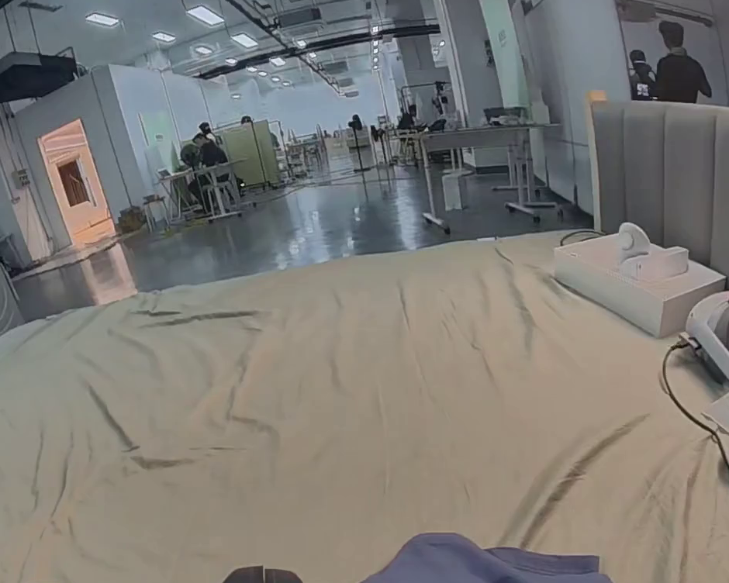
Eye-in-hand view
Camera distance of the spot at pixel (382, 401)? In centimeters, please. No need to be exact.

55

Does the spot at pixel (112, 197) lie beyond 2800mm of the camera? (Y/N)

Y

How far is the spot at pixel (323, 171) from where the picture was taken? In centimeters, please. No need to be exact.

691

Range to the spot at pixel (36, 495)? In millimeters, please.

412

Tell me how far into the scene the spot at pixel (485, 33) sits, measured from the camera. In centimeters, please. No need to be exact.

530

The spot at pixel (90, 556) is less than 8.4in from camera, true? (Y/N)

N

